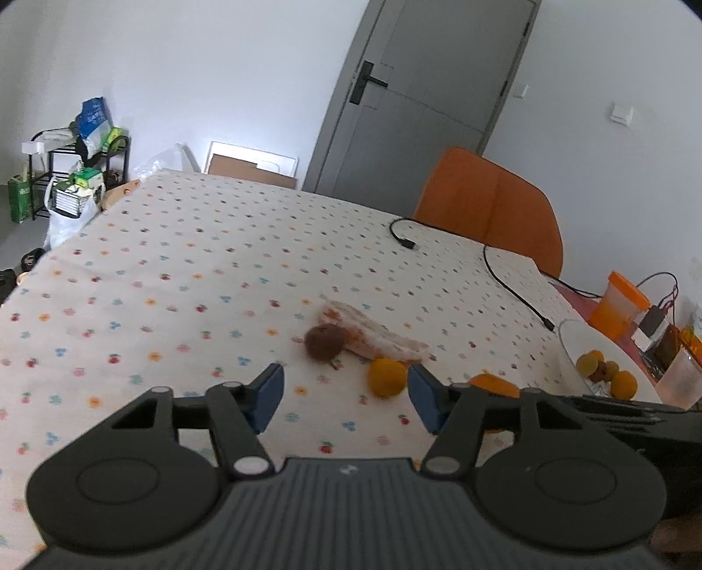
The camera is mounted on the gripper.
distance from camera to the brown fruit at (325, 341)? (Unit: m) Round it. Approximately 0.20 m.
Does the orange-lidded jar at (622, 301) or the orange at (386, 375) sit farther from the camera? I think the orange-lidded jar.
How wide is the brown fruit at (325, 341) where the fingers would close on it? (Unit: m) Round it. My estimate is 0.03 m.
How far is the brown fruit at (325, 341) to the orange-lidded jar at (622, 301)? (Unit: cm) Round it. Roughly 53 cm.
